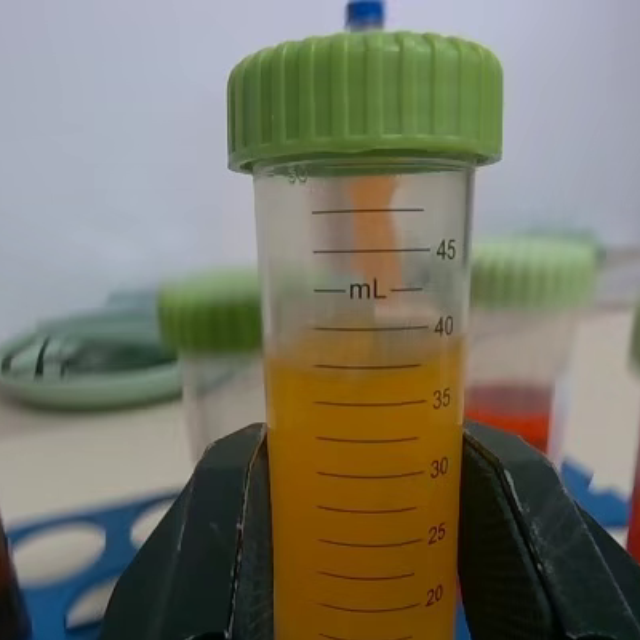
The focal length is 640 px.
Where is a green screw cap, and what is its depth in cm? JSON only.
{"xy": [368, 92], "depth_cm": 6.9}
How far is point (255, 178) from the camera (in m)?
0.085
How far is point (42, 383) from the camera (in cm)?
39.9
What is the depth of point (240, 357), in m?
0.109
